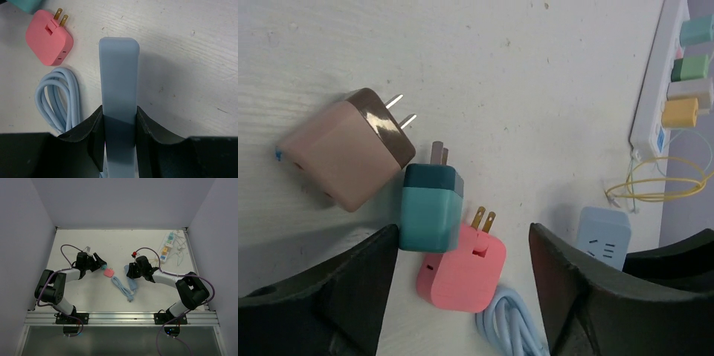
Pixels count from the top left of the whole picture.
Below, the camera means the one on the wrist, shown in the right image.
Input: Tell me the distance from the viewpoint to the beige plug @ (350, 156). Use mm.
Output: Roughly 125 millimetres from the viewpoint.
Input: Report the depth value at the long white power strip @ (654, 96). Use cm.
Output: Approximately 44.9 centimetres.
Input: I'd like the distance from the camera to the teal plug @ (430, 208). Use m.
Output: 0.145 metres from the camera.
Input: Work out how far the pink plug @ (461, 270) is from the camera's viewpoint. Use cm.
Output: Around 19.3 centimetres.
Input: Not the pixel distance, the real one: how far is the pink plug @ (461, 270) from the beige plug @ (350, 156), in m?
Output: About 0.107 metres apart.
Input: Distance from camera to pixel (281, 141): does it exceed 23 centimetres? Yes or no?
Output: no
